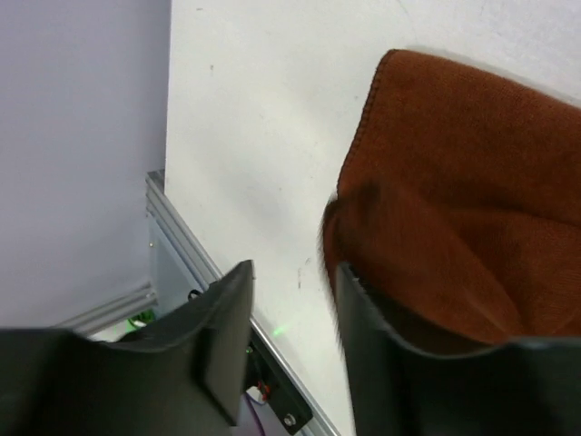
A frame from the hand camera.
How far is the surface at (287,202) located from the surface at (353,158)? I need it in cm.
9.0cm.
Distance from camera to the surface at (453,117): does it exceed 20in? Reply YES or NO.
NO.
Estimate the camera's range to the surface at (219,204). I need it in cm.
39.7cm.
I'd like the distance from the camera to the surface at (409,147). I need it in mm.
196mm.
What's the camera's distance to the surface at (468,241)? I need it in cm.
18.6cm.
